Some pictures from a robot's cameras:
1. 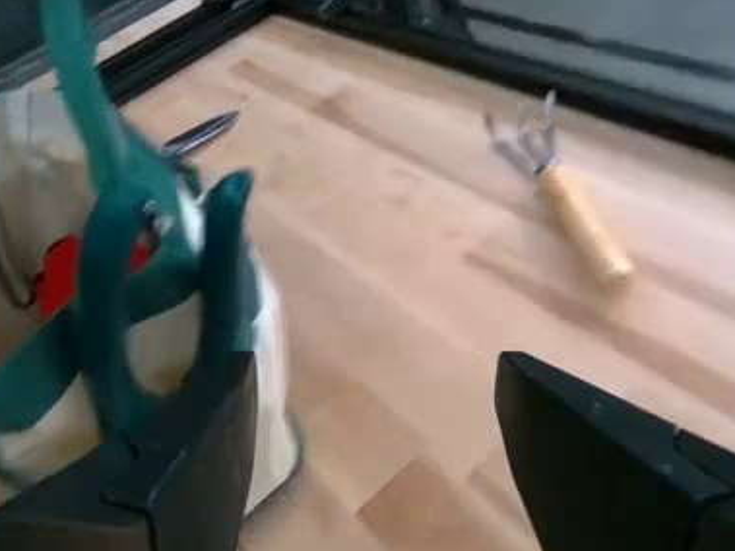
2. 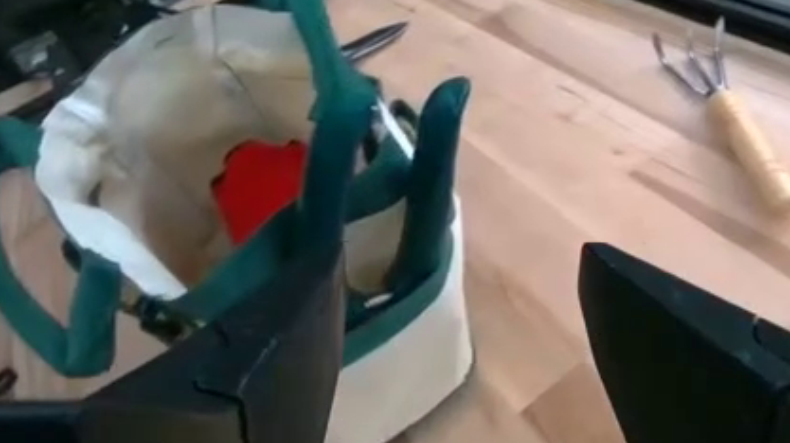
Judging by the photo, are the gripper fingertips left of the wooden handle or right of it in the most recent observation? left
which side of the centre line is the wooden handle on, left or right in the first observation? right
